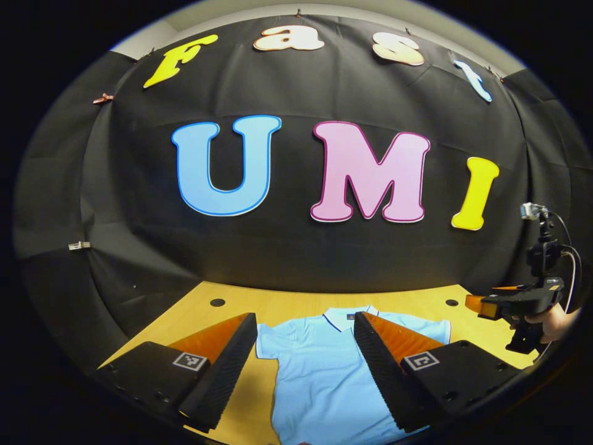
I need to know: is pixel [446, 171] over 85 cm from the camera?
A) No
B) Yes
A
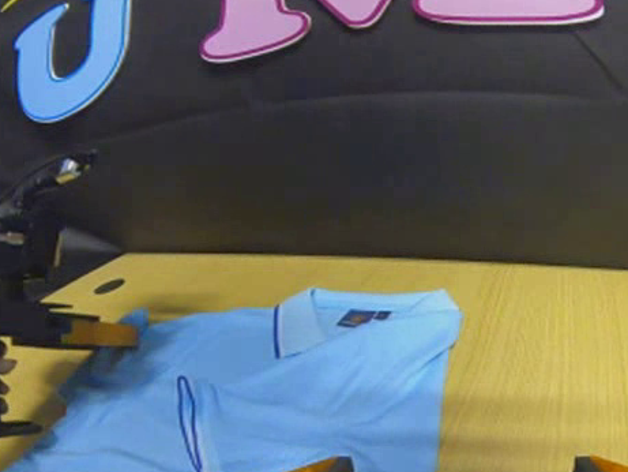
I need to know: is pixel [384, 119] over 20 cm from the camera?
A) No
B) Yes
B
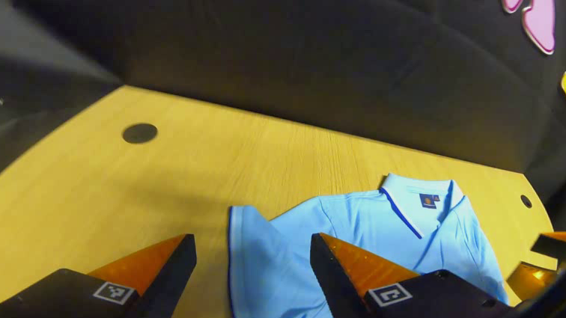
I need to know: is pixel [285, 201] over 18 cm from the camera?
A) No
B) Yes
B
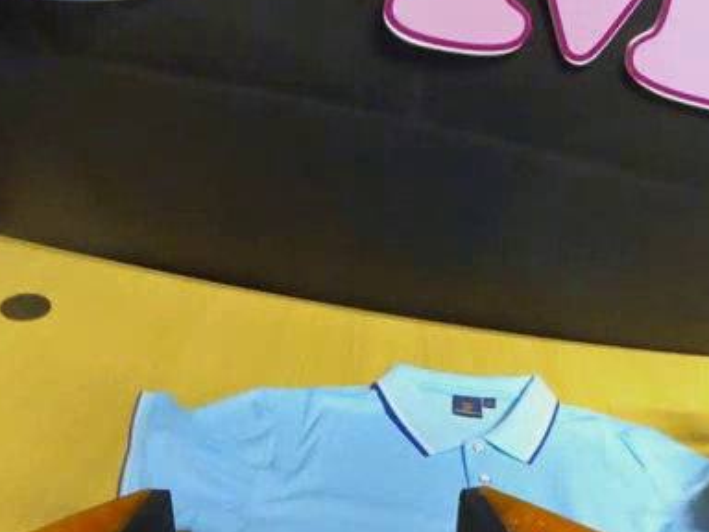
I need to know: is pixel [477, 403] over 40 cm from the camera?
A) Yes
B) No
A
